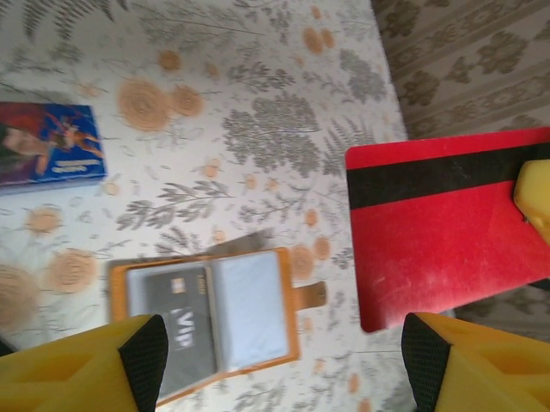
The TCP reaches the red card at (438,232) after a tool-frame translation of 47 millimetres to the right, 20 millimetres up and 19 millimetres forward.
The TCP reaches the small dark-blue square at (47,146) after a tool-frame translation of 143 millimetres to the left, 17 millimetres up and 128 millimetres forward.
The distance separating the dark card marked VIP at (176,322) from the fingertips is 186 millimetres.
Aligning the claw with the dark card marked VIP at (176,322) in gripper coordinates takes 79 millimetres to the left and 118 millimetres down.
